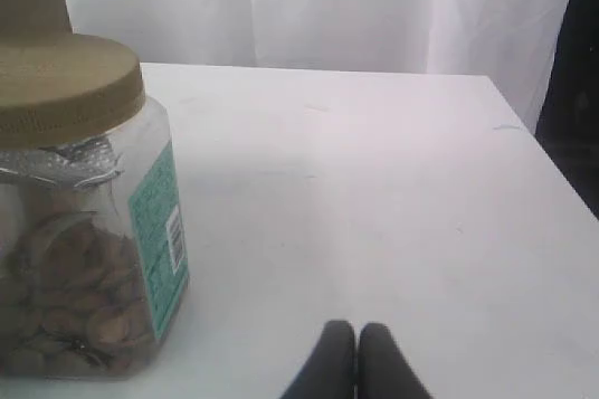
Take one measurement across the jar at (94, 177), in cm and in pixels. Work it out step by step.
Physical size: about 17.7 cm
Edges: (94, 37), (94, 377)
Size in the image = 377 - 37 = 340 px
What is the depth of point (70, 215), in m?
0.245
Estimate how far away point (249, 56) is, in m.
0.790
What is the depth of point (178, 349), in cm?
32.4
